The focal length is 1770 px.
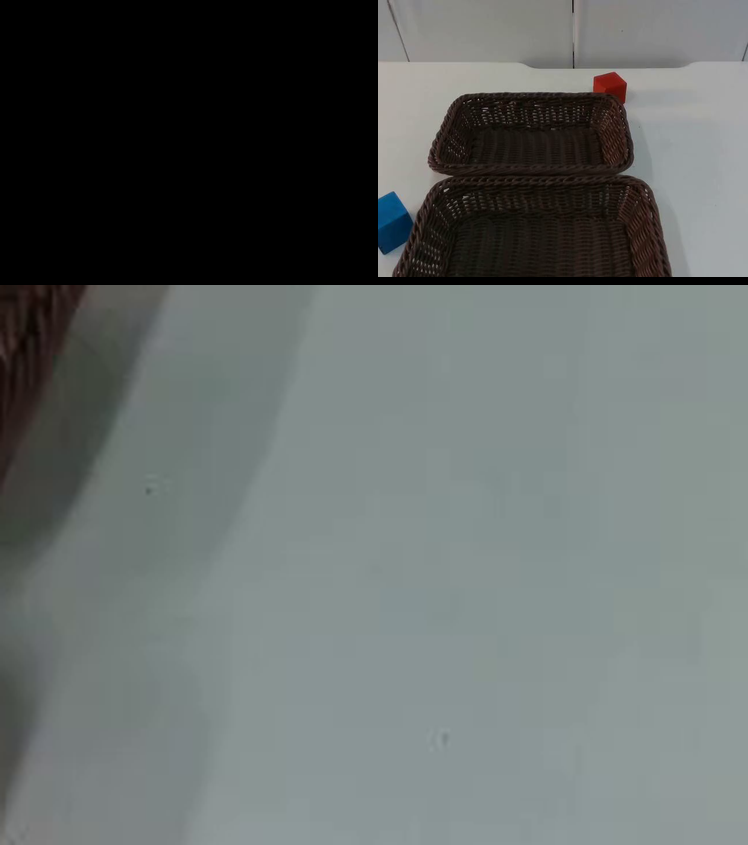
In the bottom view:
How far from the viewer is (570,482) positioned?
53.5 centimetres

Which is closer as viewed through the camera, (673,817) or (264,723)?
(673,817)

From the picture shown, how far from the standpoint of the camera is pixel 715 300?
1.913ft

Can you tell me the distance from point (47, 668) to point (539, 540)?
0.477ft

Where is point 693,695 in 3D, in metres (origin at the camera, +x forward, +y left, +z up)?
(0.477, -0.087, -0.035)

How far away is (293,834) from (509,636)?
8.5 centimetres

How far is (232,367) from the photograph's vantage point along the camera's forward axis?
58.5 cm

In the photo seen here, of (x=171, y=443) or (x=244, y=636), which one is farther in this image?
(x=171, y=443)

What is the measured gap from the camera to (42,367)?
0.502 meters

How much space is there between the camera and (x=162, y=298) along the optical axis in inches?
24.08

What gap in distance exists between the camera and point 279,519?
53.7cm

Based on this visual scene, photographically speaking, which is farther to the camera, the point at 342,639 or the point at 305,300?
the point at 305,300

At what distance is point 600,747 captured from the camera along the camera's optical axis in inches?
18.46

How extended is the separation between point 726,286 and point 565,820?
8.55 inches

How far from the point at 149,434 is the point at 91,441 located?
0.018 metres

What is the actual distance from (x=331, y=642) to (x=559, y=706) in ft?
0.225

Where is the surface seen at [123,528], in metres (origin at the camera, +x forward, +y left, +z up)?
(0.542, 0.075, 0.011)

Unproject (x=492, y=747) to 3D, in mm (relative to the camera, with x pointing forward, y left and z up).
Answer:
(473, -32, -49)

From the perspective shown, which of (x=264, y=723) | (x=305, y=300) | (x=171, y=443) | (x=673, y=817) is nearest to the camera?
(x=673, y=817)

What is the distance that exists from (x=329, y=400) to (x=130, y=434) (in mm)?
64

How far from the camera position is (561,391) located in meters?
0.561

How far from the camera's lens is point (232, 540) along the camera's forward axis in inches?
21.01

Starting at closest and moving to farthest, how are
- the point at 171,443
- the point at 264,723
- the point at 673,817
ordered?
the point at 673,817 → the point at 264,723 → the point at 171,443
